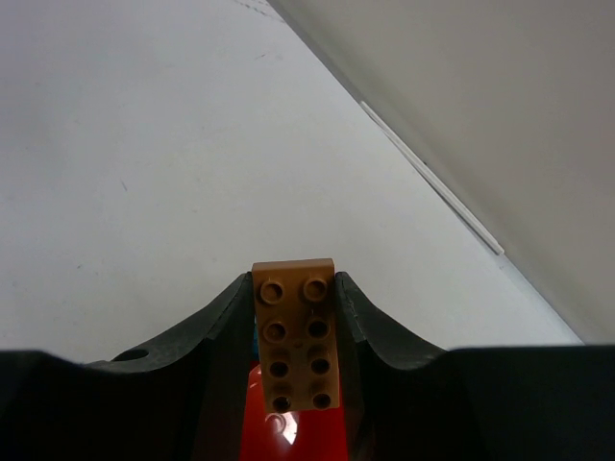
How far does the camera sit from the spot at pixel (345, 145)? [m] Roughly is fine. About 0.41 m.
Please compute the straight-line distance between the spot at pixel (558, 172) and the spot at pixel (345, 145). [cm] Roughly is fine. Estimated: 20 cm.
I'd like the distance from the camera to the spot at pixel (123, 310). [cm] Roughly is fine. The depth is 29 cm.
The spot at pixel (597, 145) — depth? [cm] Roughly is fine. Approximately 29 cm.
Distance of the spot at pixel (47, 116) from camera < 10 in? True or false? False
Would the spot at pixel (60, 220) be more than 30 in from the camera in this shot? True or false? False
